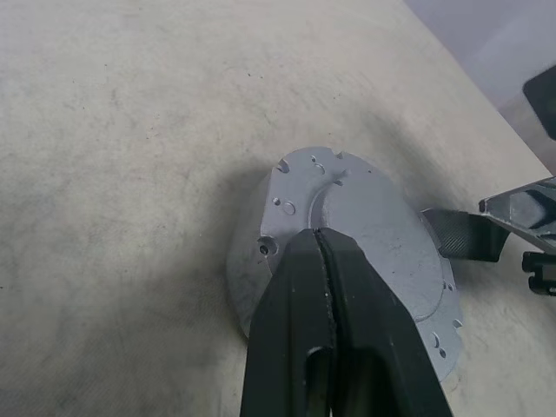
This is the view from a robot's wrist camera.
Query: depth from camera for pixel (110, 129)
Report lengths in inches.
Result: 5.1 inches.
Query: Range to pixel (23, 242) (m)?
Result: 0.096 meters.
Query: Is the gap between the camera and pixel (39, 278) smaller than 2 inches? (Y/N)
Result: N.
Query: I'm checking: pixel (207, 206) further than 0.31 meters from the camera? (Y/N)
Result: N.
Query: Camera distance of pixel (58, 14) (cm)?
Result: 14.5 centimeters.
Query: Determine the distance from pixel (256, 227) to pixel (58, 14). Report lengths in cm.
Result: 12.8 centimeters.
